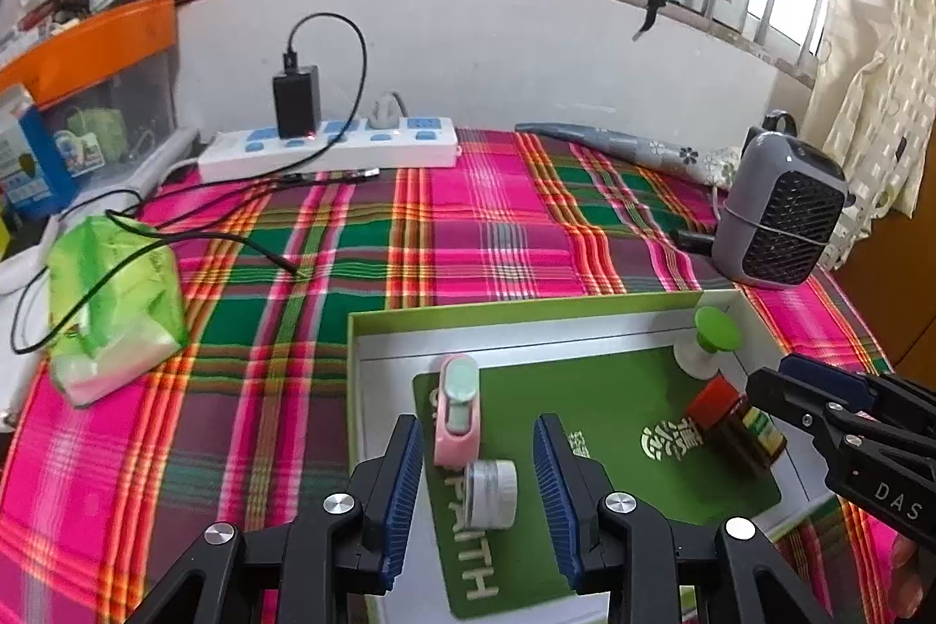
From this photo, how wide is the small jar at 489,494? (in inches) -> 0.8 in
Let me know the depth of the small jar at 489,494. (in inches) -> 5.4 in
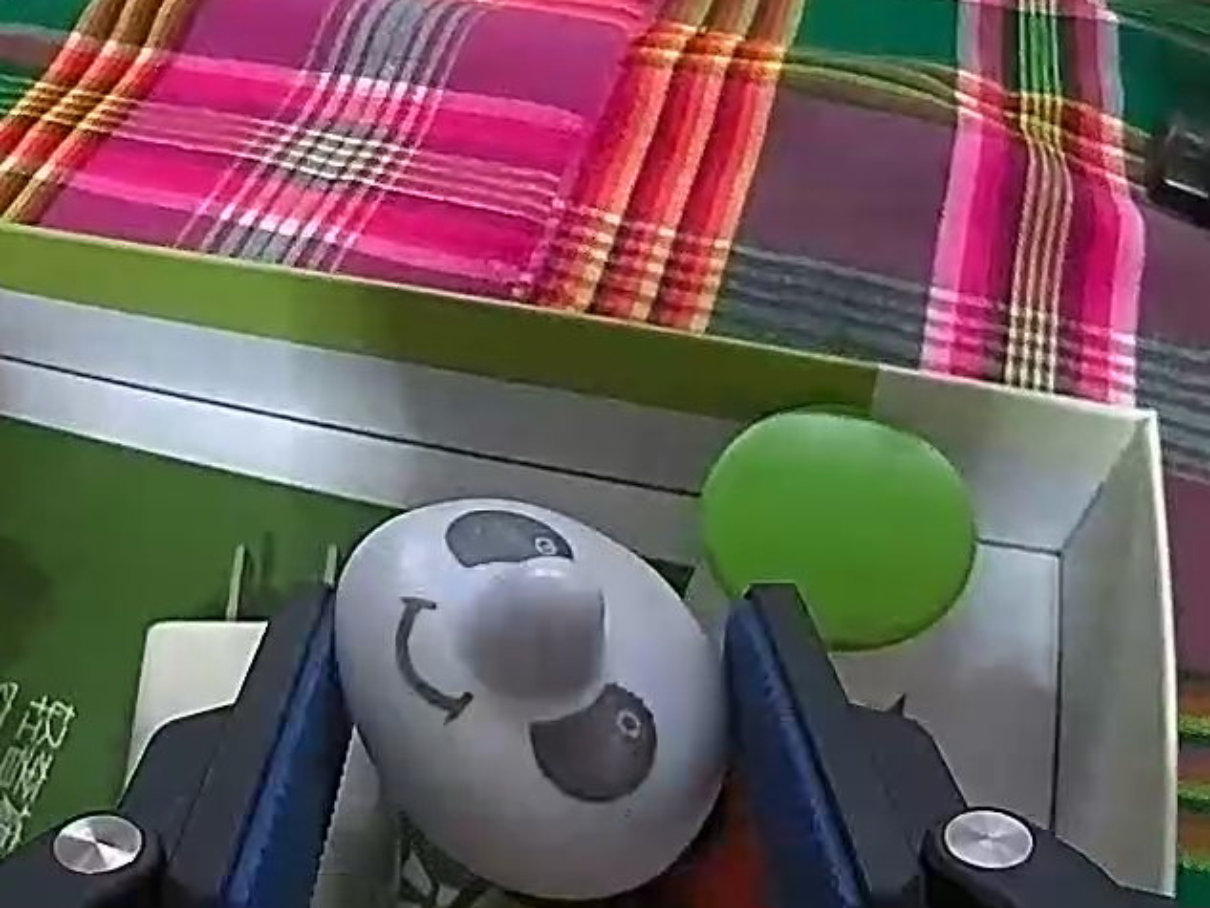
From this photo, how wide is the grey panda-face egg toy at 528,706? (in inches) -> 1.4 in
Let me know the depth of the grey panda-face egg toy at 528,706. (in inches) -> 4.0 in
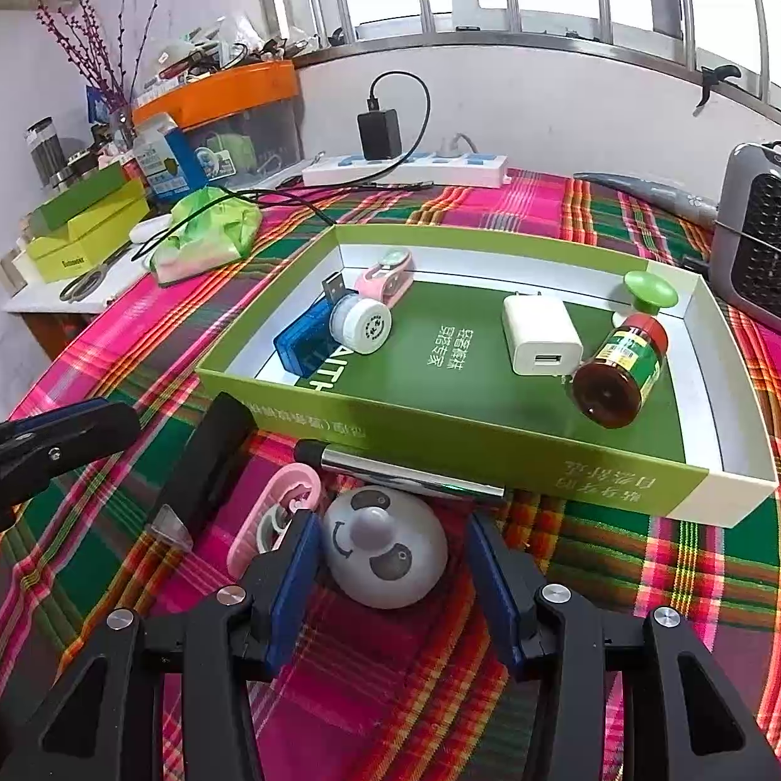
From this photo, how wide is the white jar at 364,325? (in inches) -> 1.2 in
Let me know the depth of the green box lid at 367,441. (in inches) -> 5.7 in
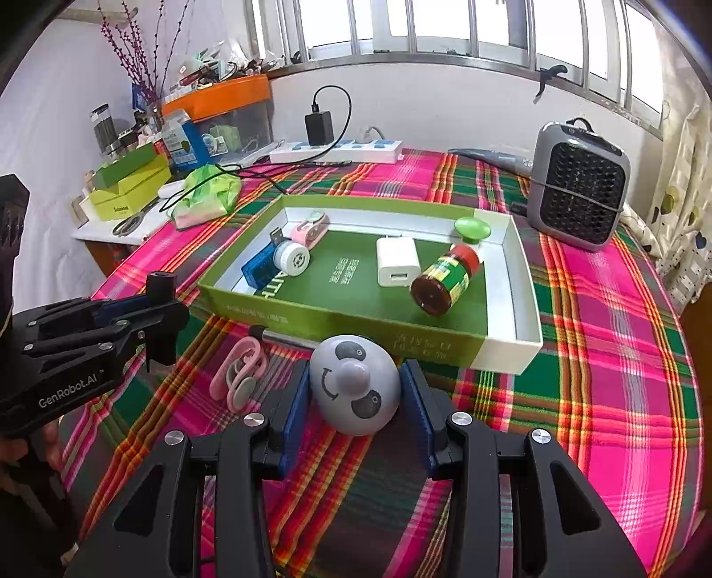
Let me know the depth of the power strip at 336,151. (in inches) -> 17.0 in
